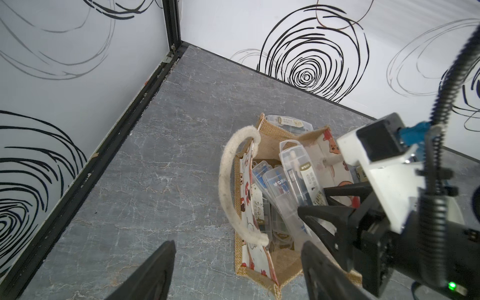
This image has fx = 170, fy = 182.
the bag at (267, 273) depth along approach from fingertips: 5.0 centimeters
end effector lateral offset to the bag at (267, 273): right: 3.3 centimeters
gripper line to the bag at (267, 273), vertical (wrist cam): down: 11.5 centimeters
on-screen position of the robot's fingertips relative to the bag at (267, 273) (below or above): above
